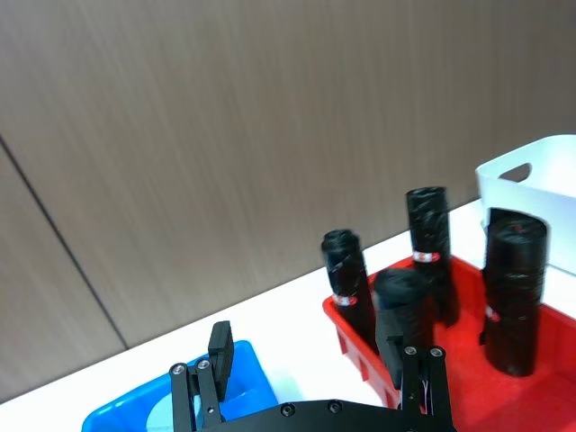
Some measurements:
The point at [154, 234] and the point at [6, 103]: which one is nearer to the camera? -> point at [6, 103]
The point at [129, 393] and the point at [476, 66]: which one is nearer to the camera? -> point at [129, 393]
What's the range from the camera to the point at [44, 318]? I need it in inches. Number only. -> 19.0
The point at [154, 234] from the point at [129, 393], distance? I need it in inches. Number only. -> 8.2
So how far away from us is the point at [208, 340] in this picture? I need it in inches. Number only. -> 20.5
Along the viewing direction, how far away is the point at [85, 301]? I need it in inches. Number only. -> 19.5
